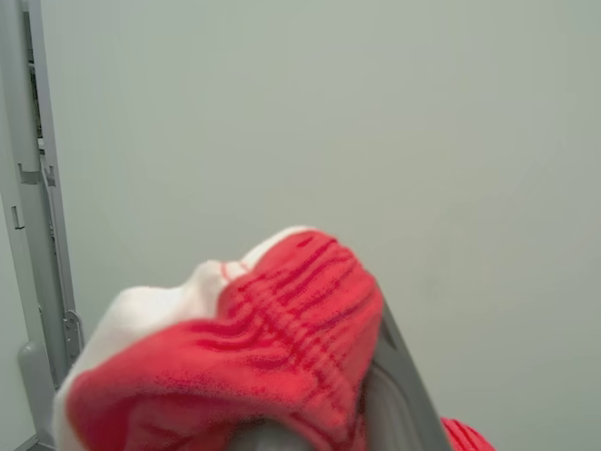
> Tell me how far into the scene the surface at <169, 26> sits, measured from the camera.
~0.556 metres
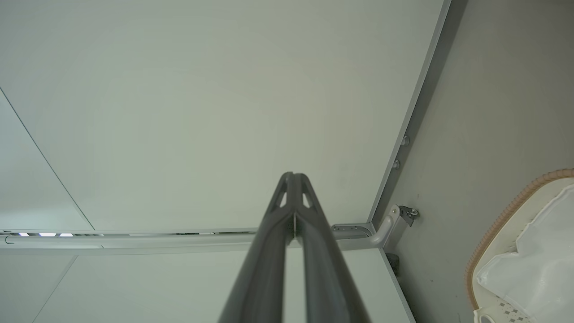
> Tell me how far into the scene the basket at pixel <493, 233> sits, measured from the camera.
~0.318 metres
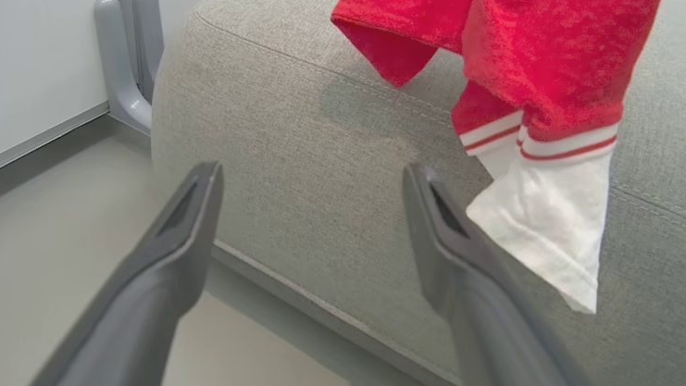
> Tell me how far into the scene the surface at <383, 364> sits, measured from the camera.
~0.488 metres
